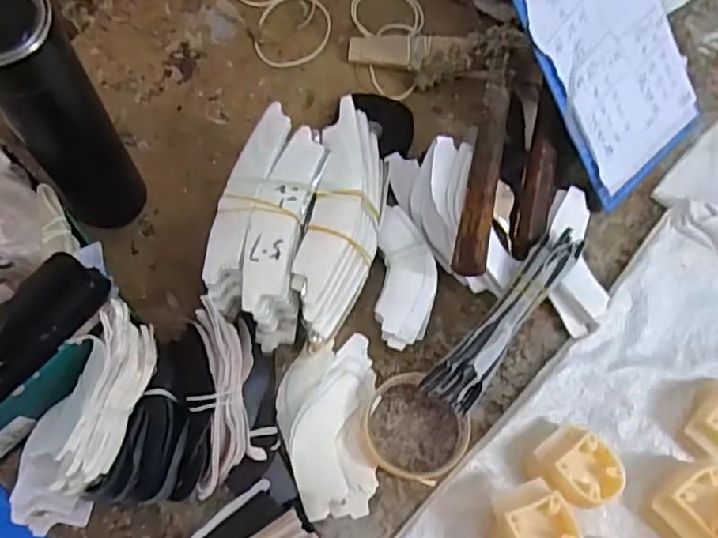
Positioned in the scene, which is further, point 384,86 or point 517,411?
point 384,86

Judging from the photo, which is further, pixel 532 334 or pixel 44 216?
pixel 532 334

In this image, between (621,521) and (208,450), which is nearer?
(208,450)

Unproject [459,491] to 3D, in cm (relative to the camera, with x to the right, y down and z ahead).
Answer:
(8.0, 17.9, 49.1)

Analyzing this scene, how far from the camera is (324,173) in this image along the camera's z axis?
504mm

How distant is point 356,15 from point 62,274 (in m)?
0.403

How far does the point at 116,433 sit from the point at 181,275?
0.543 ft

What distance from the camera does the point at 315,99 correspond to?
614mm

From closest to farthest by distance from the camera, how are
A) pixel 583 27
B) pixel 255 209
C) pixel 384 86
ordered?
pixel 255 209 → pixel 583 27 → pixel 384 86

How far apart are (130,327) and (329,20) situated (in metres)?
0.380

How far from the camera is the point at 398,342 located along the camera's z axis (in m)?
0.519

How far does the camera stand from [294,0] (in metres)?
0.654

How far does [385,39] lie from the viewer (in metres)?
0.638

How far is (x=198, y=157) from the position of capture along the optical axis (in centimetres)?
59.0

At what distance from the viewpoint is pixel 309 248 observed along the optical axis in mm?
484

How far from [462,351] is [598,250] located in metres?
0.182

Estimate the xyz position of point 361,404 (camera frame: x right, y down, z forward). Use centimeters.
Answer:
(0.2, 11.3, 50.8)

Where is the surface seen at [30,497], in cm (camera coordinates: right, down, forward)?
(-24.1, 16.7, 42.8)

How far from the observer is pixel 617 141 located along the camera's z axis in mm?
576

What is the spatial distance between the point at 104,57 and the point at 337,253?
33.7cm

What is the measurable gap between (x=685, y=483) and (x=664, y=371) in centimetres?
9.5

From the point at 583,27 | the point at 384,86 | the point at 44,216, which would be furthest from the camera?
the point at 384,86

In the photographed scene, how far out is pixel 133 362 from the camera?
42.7cm
